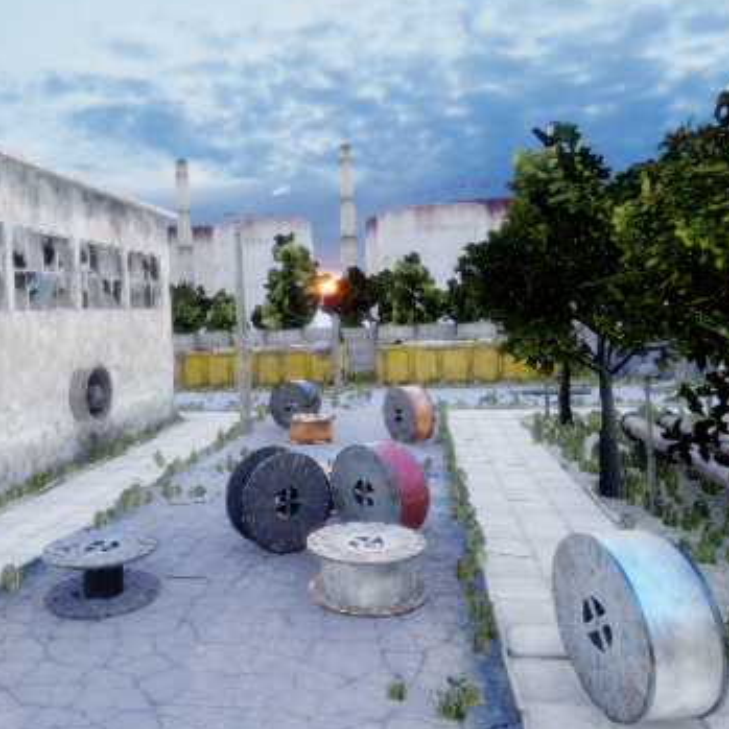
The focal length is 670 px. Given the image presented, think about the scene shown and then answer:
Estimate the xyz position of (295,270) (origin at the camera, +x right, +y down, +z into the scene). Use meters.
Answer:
(-5.85, -7.69, 53.45)

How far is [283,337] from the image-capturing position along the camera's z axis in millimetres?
52407

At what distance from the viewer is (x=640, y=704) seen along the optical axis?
8257 millimetres

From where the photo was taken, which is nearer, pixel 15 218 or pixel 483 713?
pixel 483 713

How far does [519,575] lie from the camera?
1325 centimetres

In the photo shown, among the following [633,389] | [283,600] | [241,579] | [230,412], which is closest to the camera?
[283,600]

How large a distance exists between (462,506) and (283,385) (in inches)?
553

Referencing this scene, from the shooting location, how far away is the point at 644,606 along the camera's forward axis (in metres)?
8.15

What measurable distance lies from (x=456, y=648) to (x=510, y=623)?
1.26 metres

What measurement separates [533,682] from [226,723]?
405 centimetres

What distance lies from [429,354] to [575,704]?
3562cm

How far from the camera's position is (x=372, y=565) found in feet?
37.0

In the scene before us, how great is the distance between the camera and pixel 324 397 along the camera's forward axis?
39.3 metres

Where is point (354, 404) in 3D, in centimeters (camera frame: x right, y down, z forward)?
(-83, 201, 3626)

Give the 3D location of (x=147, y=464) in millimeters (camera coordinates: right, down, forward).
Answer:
(-7506, 3400, 22277)

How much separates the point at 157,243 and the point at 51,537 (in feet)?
58.4

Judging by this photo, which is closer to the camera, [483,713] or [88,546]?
[483,713]

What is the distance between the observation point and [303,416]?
2680 cm

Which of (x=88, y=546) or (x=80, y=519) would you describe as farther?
(x=80, y=519)

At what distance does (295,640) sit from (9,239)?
1441 cm

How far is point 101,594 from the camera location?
1165 centimetres

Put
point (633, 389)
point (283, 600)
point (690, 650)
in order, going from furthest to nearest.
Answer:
1. point (633, 389)
2. point (283, 600)
3. point (690, 650)

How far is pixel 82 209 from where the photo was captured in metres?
22.6
